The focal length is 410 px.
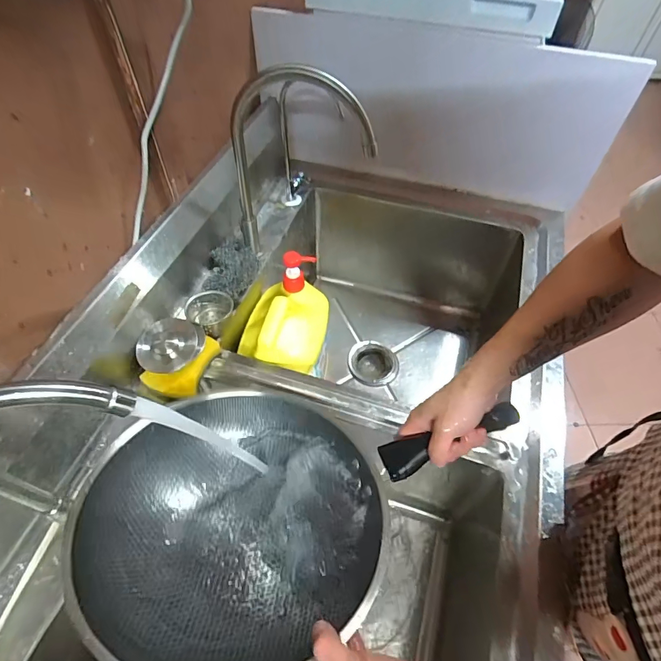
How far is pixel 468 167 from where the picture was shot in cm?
82.9

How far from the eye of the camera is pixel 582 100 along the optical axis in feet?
2.267

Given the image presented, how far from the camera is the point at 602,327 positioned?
42.9 cm

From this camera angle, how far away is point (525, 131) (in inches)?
29.57

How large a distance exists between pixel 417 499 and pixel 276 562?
1.192 feet

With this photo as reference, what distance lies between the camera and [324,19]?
771 millimetres

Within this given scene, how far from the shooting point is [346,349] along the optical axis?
0.955m

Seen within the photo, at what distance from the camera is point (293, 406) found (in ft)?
1.828

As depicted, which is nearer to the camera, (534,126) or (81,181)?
(81,181)

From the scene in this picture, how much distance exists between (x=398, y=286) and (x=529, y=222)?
1.350 feet

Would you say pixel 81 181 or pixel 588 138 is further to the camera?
pixel 588 138

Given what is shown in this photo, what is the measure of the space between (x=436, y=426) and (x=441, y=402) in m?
0.028

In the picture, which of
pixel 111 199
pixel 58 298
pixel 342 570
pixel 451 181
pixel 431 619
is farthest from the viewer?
pixel 451 181

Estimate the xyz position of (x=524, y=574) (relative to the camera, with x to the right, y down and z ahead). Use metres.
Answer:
(0.220, 0.277, 0.470)

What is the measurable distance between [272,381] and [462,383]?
268 millimetres

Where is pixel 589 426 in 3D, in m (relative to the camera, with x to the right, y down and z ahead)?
(0.861, 0.319, 1.376)

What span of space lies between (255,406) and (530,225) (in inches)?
24.62

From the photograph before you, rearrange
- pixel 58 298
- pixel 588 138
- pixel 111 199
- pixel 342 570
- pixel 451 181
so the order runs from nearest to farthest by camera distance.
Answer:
pixel 342 570, pixel 58 298, pixel 111 199, pixel 588 138, pixel 451 181

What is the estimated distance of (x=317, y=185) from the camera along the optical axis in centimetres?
89.2

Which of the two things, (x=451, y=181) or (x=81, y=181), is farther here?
(x=451, y=181)

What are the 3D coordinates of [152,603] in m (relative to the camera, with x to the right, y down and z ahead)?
(-0.176, 0.270, 0.409)

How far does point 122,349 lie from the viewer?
58.7 centimetres

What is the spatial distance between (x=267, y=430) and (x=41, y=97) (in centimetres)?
46.8
